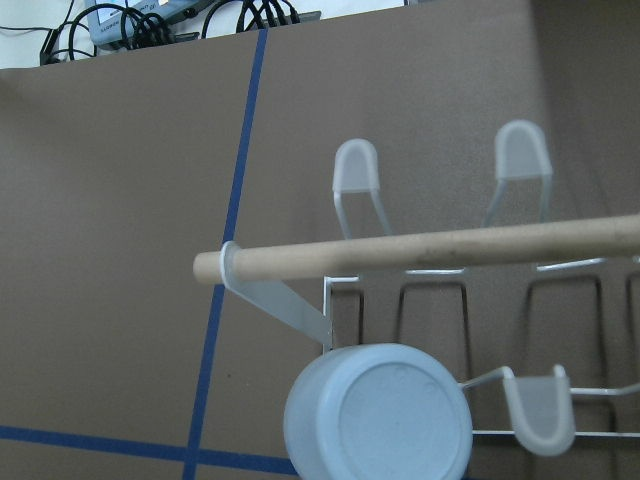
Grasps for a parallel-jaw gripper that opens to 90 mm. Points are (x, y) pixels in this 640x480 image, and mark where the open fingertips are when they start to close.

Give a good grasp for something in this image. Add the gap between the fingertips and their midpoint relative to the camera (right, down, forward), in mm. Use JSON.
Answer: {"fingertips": [[471, 413], [590, 412]], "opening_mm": 42, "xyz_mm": [78, 65, 173]}

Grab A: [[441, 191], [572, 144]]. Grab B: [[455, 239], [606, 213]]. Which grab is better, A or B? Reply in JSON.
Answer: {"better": "A", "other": "blocked"}

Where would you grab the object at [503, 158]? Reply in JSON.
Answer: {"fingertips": [[467, 188], [562, 177]]}

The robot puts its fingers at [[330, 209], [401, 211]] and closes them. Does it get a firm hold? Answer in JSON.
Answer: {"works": true}

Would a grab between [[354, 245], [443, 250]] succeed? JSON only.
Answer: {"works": false, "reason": "slips"}

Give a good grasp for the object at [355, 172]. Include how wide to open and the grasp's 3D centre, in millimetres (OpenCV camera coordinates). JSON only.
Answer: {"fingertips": [[326, 195], [408, 192]], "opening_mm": 41, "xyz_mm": [22, -22, 230]}

